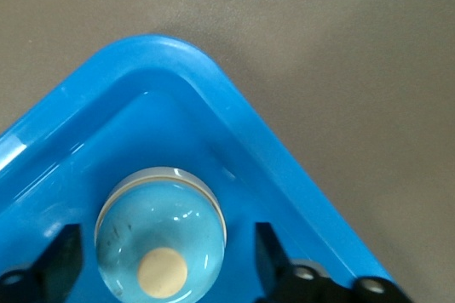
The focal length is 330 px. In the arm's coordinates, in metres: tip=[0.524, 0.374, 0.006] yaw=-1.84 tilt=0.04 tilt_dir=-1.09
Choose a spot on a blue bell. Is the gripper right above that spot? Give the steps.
Blue bell: pixel (161, 237)
Going straight down, the gripper lands at: (167, 231)
Gap right in the image ≈ -0.002 m
Gap up in the image ≈ 0.012 m
Image right, in the arm's axes = (cos(yaw), sin(yaw)) = (cos(-1.84), sin(-1.84)) = (-0.266, -0.964)
Image up, in the arm's axes = (-sin(yaw), cos(yaw)) = (0.964, -0.266)
Move = gap right × image right + gap up × image up = -0.002 × (-0.266, -0.964) + 0.012 × (0.964, -0.266) = (0.012, -0.001) m
Target = tip + move = (0.524, 0.374) + (0.012, -0.001) = (0.536, 0.373) m
Distance to move = √(0.012² + (-0.001)²) = 0.012 m
Lined up (within 0.02 m)? 0.012 < 0.02, so yes
